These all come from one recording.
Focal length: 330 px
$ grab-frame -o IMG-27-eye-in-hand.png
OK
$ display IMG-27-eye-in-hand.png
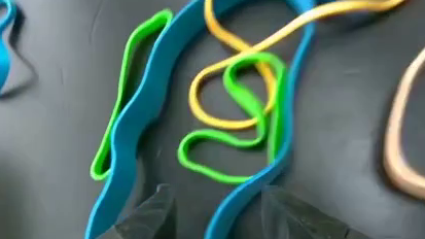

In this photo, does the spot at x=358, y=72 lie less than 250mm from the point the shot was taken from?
Yes.
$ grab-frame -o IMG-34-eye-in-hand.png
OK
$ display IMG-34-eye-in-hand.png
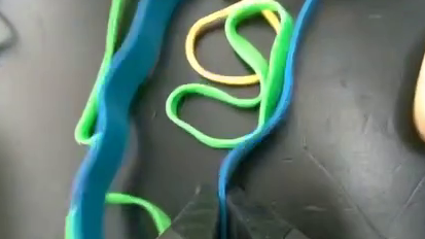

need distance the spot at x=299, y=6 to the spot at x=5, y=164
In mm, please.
Roughly 137mm.
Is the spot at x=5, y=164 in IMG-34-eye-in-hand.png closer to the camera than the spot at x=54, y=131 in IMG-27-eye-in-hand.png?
Yes.
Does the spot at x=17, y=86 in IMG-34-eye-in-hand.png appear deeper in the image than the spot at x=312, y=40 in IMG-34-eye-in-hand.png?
Yes.
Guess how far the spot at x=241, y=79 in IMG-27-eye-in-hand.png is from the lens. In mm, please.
Roughly 142mm.
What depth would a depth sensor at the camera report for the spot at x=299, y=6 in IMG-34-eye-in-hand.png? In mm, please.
Roughly 124mm.
